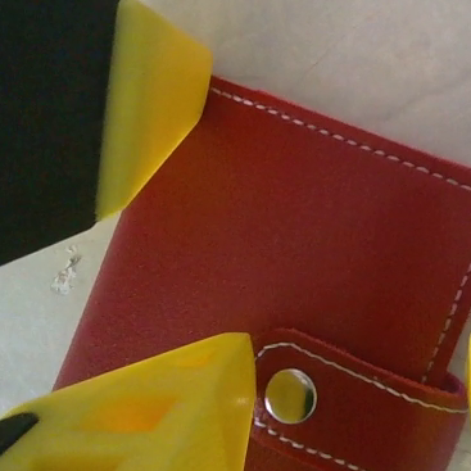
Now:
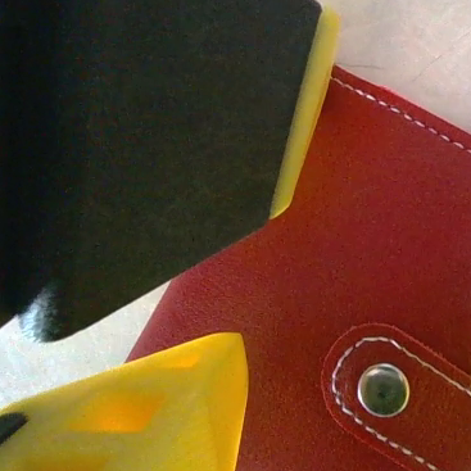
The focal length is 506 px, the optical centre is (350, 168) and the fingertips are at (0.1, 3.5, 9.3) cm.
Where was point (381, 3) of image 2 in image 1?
[259, 12]
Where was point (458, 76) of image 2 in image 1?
[337, 80]
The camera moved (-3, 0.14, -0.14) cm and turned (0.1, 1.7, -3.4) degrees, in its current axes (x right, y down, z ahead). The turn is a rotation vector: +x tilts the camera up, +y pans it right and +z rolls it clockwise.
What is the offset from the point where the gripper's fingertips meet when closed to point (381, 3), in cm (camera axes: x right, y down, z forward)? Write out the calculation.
In image 1: (259, 12)
Lens distortion: small
Without the rotation = (259, 12) rotated by (-0.1, -1.7, 3.4) degrees = (253, 7)
Disparity in x = 253 - 381 = -128 px
Pixels from centre = 253 - 350 = -97 px
Depth = (focal length * move right - pixels from centre * move ahead) / disparity = (506 * (-3) - (-97) * (-0.14)) / (-128) = (-1518 - 13.58) / (-128) = -1531.58 / (-128) = 12.0 cm
Right of the camera = (x - centre x) * depth / focal length = (381 - 350) * 12.0 / 506 = 0.7 cm
Down from the camera = (y - centre y) * depth / focal length = (3 - 168) * 12.0 / 506 = -3.9 cm
Offset = (right, down, depth) - fingertips = (0.7, -3.9, 12.0) - (0.1, 3.5, 9.3) = (0.6, -7.4, 2.7) cm
Would closing now pinch that exact spot? no
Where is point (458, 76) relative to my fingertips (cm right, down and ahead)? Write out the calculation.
In image 1: (337, 80)
Lens distortion: small
Without the rotation = (337, 80) rotated by (-0.1, -1.7, 3.4) degrees = (327, 80)
Disparity in x = 327 - 458 = -131 px
Pixels from centre = 327 - 350 = -23 px
Depth = (focal length * move right - pixels from centre * move ahead) / disparity = (506 * (-3) - (-23) * (-0.14)) / (-131) = (-1518 - 3.22) / (-131) = -1521.22 / (-131) = 11.6 cm
Right of the camera = (x - centre x) * depth / focal length = (458 - 350) * 11.6 / 506 = 2.5 cm
Down from the camera = (y - centre y) * depth / focal length = (76 - 168) * 11.6 / 506 = -2.1 cm
Offset = (right, down, depth) - fingertips = (2.5, -2.1, 11.6) - (0.1, 3.5, 9.3) = (2.4, -5.6, 2.3) cm
Would closing now pinch that exact spot? no
